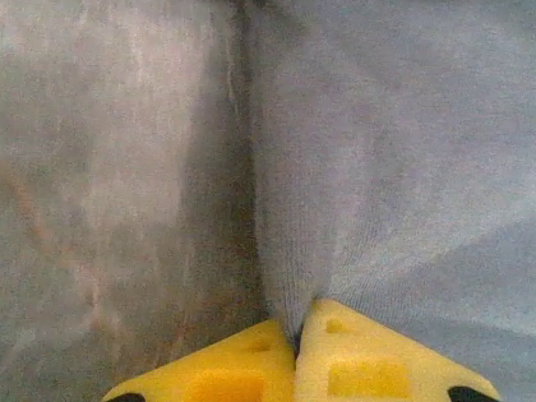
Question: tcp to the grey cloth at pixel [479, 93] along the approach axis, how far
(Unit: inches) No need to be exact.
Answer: Still 2 in.

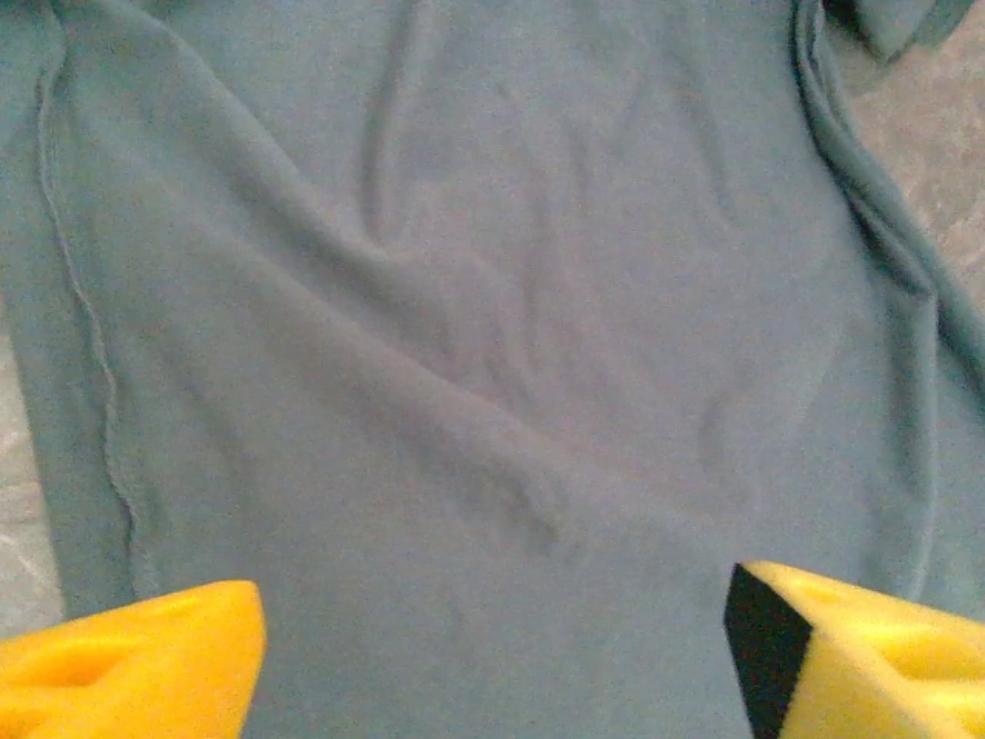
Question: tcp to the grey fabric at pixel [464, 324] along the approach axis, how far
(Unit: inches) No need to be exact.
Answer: Still 6 in.

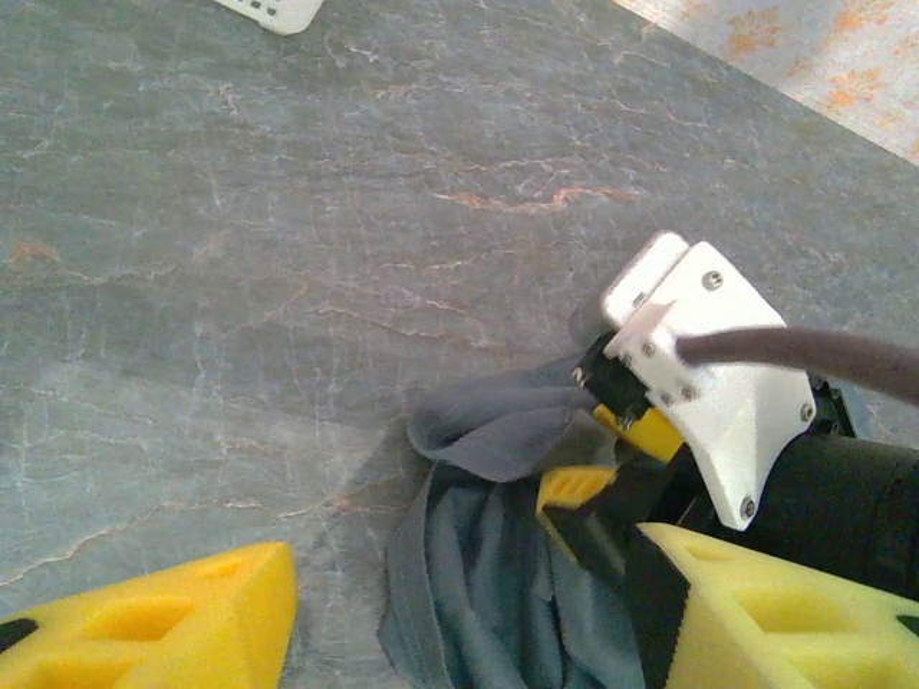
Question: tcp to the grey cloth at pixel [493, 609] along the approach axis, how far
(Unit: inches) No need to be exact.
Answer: Still 4 in.

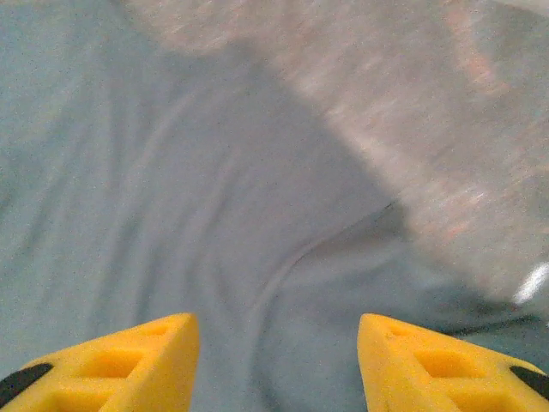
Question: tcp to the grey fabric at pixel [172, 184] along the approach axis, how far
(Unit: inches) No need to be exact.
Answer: Still 8 in.

